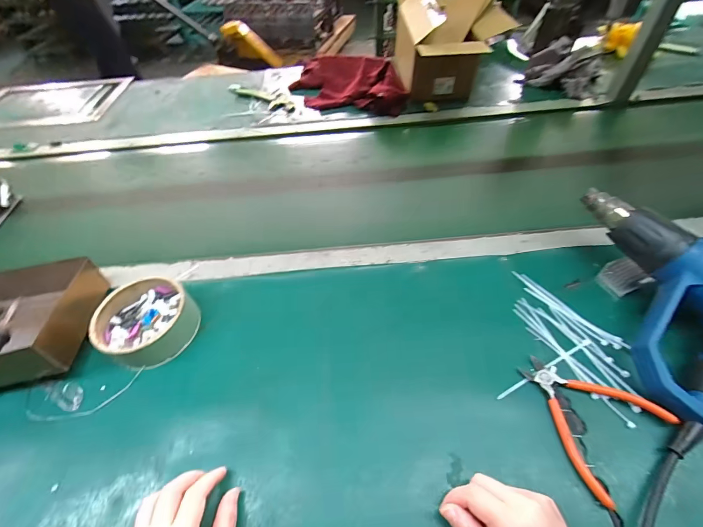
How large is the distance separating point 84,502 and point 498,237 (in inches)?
25.30

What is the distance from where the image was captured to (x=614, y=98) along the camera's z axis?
31.52 inches

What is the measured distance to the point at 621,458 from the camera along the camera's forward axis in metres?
0.354

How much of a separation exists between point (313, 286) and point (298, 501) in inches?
10.47

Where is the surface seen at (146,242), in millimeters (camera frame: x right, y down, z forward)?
(-471, -49, 764)

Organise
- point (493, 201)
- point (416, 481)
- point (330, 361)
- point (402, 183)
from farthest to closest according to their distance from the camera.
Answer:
point (402, 183)
point (493, 201)
point (330, 361)
point (416, 481)

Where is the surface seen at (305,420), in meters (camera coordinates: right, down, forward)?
(-0.056, 0.188, 0.397)

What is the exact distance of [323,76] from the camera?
958mm

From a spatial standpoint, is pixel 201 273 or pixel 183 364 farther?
pixel 201 273

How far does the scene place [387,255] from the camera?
1.809 ft

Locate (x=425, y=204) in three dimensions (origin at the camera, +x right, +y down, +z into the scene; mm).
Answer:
(179, -143, 797)

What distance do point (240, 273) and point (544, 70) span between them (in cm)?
92.3

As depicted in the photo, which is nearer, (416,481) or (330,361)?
(416,481)

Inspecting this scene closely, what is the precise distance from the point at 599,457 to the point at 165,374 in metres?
0.523

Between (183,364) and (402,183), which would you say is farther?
(402,183)

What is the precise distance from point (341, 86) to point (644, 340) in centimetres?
90.4

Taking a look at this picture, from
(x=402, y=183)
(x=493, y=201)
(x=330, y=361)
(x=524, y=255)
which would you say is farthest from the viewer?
(x=402, y=183)

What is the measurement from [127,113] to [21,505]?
95.6 cm

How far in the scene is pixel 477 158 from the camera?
728 millimetres

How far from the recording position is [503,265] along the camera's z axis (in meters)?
0.518

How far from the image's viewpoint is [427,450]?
1.206 feet

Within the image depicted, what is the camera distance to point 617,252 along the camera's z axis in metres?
0.468

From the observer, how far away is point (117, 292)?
1.544ft
